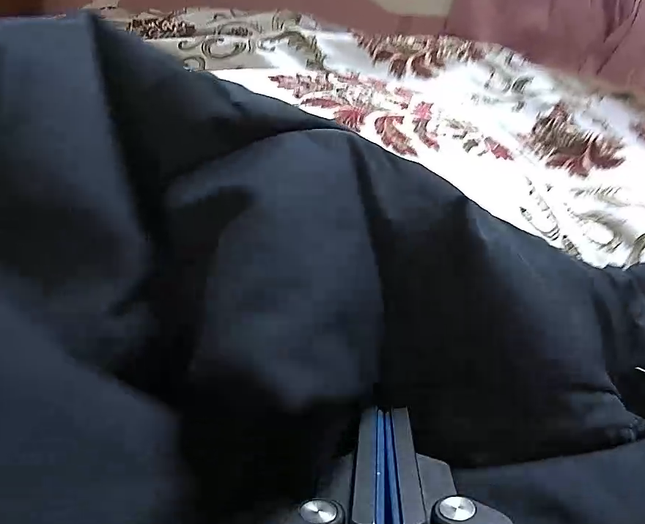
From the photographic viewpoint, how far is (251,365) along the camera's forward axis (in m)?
0.085

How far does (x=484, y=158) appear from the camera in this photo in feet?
0.983

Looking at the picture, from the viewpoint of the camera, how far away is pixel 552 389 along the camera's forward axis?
94 millimetres

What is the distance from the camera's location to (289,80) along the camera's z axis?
13.38 inches

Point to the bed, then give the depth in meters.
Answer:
(566, 148), 0.438 meters

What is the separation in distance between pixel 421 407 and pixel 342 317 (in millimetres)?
28

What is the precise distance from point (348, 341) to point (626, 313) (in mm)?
145

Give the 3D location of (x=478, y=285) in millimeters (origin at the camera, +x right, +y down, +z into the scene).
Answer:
(34, 5, 95)

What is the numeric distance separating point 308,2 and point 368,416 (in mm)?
965

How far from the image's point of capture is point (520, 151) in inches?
17.70

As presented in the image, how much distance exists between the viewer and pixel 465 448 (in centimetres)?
9.4

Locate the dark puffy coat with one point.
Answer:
[104,251]

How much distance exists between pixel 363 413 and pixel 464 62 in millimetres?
613

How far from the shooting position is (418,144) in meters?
0.288

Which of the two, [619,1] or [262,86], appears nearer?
[262,86]

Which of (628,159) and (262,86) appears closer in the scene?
(262,86)

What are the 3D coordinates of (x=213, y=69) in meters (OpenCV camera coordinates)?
(-0.151, -0.261, 0.563)

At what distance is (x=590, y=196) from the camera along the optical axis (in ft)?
1.178
